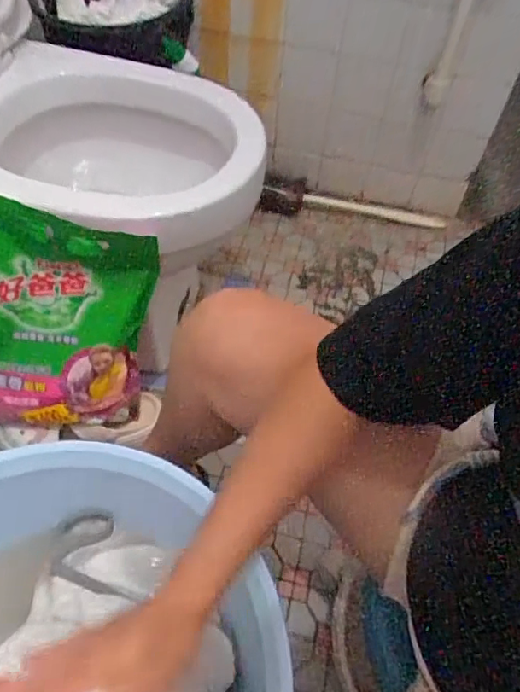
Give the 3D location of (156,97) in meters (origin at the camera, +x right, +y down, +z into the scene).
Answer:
(-0.151, -0.363, 0.780)

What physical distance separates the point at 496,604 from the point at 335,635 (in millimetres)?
373

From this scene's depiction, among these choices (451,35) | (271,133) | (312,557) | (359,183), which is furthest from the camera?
(359,183)

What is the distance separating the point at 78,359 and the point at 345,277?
59.5 cm

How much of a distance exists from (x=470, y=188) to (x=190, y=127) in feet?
2.275

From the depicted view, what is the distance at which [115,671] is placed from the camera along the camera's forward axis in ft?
1.120

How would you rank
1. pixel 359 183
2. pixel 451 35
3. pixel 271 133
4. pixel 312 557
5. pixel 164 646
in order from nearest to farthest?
pixel 164 646 < pixel 312 557 < pixel 451 35 < pixel 271 133 < pixel 359 183

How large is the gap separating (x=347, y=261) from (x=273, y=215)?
0.666 ft

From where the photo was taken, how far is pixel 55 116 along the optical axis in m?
0.816

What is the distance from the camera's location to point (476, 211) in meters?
1.202

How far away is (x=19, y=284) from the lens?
68.4 centimetres

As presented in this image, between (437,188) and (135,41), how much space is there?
70.7cm

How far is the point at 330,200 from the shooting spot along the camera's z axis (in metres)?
1.236

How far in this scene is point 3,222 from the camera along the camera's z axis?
0.617 meters

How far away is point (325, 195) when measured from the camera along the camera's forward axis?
124.5 cm

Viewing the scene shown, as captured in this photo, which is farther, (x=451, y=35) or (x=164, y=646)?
(x=451, y=35)

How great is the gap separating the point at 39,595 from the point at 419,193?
1096 mm

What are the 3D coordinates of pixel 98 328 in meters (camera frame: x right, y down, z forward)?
(-0.214, -0.024, 0.709)

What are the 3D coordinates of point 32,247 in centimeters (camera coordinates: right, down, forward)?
(-27.5, -11.9, 64.8)

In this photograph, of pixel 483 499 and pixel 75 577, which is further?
pixel 75 577

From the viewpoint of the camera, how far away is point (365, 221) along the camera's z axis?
1213 millimetres

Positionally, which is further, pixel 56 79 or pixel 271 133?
pixel 271 133

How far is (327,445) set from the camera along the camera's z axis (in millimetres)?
406
